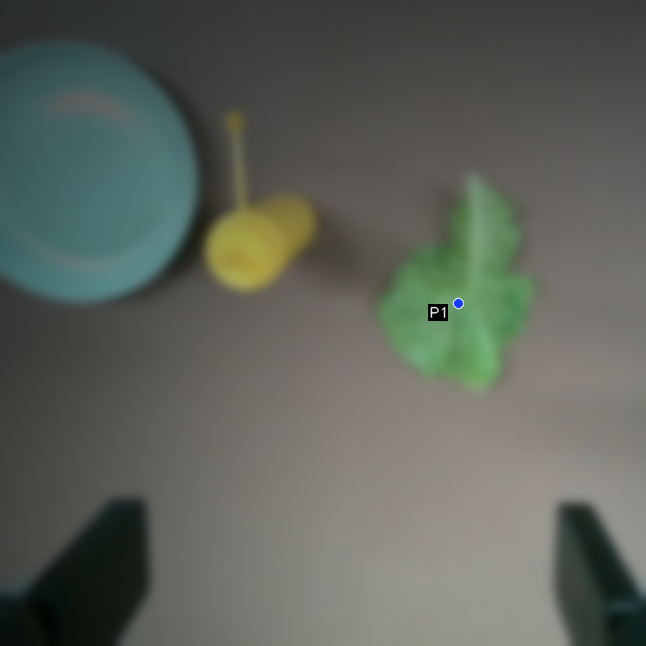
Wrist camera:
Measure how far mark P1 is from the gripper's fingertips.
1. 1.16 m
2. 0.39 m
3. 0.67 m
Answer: 2.
